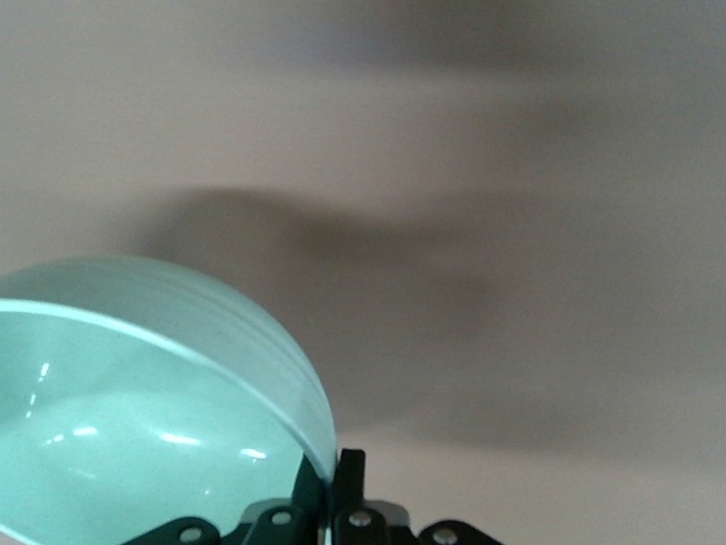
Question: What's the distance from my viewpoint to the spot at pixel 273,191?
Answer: roughly 19.7 cm

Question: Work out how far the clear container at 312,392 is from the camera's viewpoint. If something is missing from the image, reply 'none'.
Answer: none

